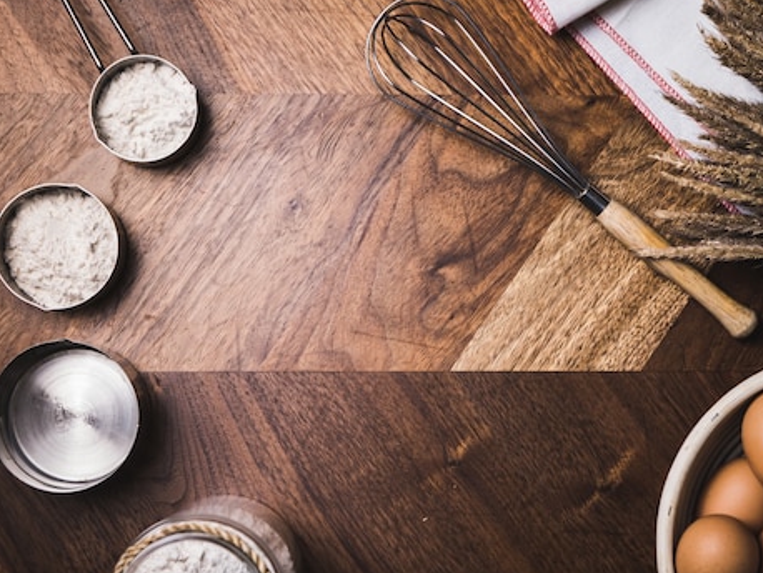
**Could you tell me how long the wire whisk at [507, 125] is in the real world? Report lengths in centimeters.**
About 28.1 centimeters

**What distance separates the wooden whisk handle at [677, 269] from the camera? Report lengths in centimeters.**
About 75.4 centimeters

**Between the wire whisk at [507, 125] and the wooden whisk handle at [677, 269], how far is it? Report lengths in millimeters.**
About 128 millimeters

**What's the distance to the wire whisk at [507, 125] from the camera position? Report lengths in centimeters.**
About 77.8 centimeters

